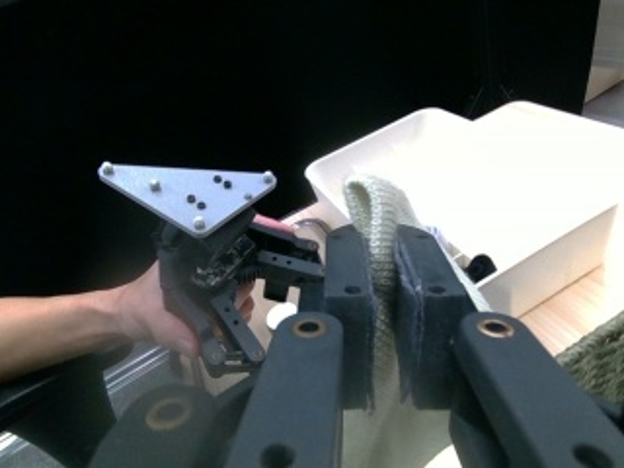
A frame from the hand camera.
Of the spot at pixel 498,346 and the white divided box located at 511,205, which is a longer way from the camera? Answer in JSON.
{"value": "white divided box located at 511,205"}
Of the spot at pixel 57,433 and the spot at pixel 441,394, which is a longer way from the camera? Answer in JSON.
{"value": "spot at pixel 57,433"}
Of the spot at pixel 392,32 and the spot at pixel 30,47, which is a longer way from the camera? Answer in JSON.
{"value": "spot at pixel 392,32"}
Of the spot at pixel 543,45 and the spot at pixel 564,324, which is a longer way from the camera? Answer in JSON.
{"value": "spot at pixel 543,45"}
